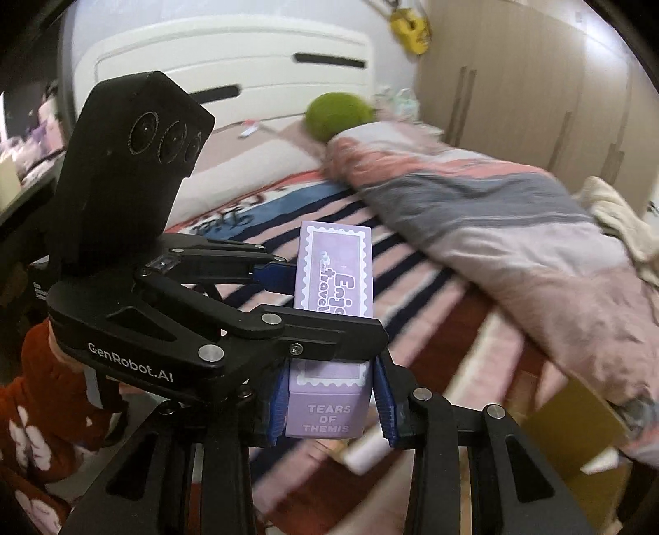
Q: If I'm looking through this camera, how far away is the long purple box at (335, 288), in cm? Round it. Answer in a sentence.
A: The depth of the long purple box at (335, 288) is 9 cm.
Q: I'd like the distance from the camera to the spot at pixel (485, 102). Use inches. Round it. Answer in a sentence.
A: The distance from the camera to the spot at pixel (485, 102) is 48 in.
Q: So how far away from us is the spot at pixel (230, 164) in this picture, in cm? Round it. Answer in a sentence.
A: Relative to the camera, the spot at pixel (230, 164) sits at a depth of 57 cm.
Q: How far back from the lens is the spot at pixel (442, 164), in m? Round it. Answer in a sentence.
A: Measured from the camera, the spot at pixel (442, 164) is 0.58 m away.
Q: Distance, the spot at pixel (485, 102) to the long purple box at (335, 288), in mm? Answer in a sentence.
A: Going straight from the spot at pixel (485, 102) to the long purple box at (335, 288) covers 2068 mm.
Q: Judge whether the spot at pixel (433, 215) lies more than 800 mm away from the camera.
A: no
